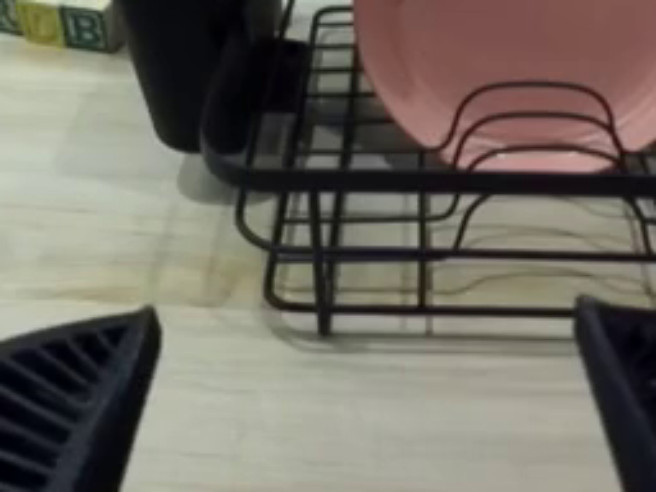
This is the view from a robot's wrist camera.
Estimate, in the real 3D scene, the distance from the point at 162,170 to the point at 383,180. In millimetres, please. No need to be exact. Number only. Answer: 196
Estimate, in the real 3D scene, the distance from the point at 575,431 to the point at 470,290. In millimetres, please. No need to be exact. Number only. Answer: 85
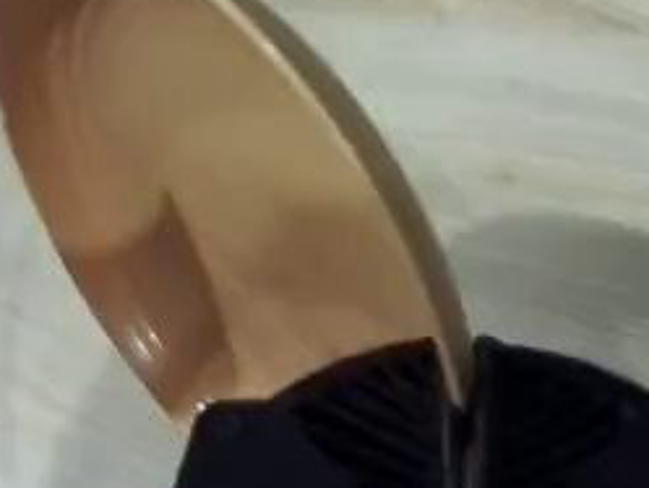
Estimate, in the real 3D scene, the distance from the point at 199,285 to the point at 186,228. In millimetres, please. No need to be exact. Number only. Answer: 18
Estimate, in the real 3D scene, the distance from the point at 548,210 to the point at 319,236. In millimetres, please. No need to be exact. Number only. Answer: 226
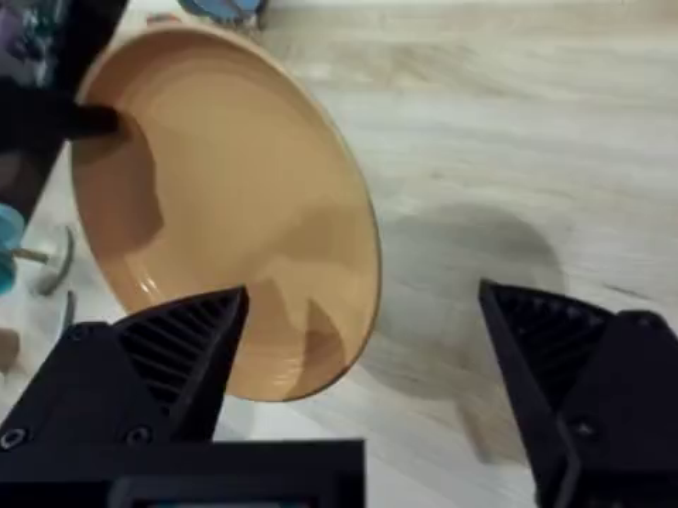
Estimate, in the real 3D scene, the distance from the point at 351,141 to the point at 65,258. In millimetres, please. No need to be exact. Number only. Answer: 455
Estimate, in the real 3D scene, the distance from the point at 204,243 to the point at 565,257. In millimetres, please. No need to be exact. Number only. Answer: 256
